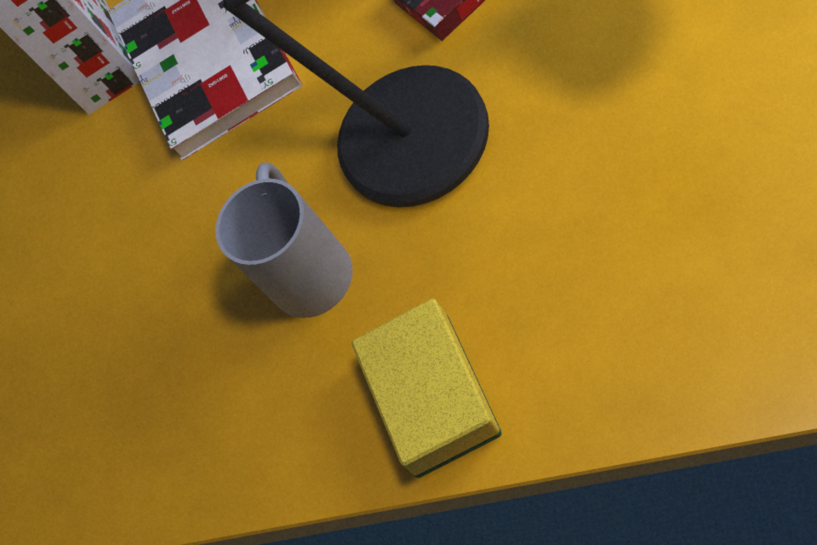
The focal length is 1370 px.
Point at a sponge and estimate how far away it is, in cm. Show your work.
Pixel: (425, 389)
Edge pixels: (392, 319), (456, 458)
Size in the image = sqrt((456 - 392)^2 + (458 - 319)^2) = 153 px
Actual size: about 11.5 cm
Depth = focal length * actual size / size in the image = 1370 * 11.5 / 153 = 103.0 cm
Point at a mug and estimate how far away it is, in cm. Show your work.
Pixel: (266, 229)
Edge pixels: (233, 193), (339, 300)
Size in the image = sqrt((339 - 233)^2 + (300 - 193)^2) = 151 px
Actual size: about 12.2 cm
Depth = focal length * actual size / size in the image = 1370 * 12.2 / 151 = 110.7 cm
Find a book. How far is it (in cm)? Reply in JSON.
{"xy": [201, 67], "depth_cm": 121.7}
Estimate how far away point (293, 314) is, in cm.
109.9
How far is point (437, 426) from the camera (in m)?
0.985
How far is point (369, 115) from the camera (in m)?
1.140
